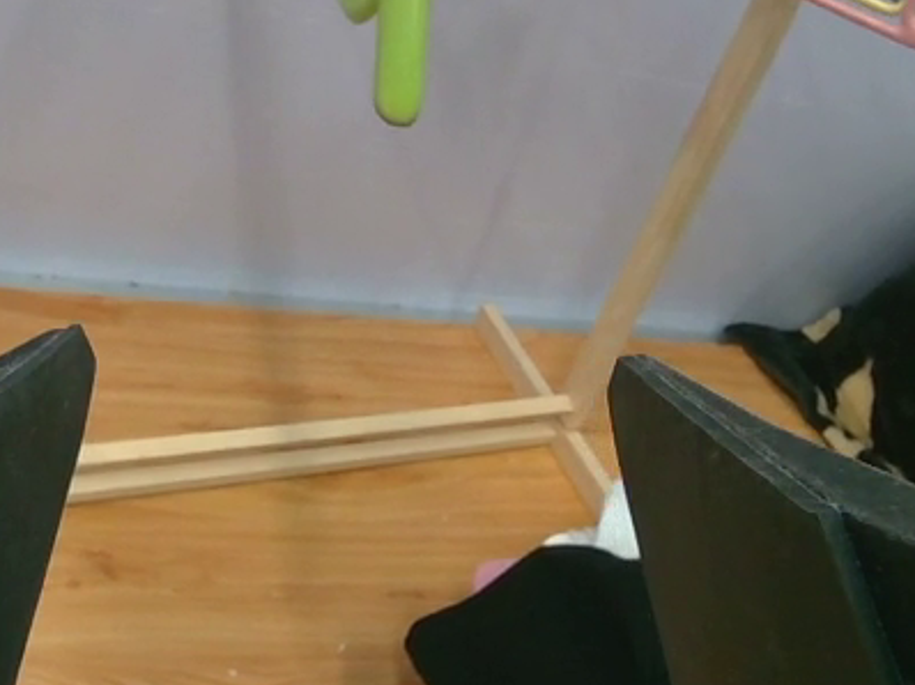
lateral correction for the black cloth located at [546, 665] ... right
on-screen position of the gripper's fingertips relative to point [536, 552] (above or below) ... above
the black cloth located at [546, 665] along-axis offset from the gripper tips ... 34 mm
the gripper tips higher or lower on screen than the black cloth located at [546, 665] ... higher
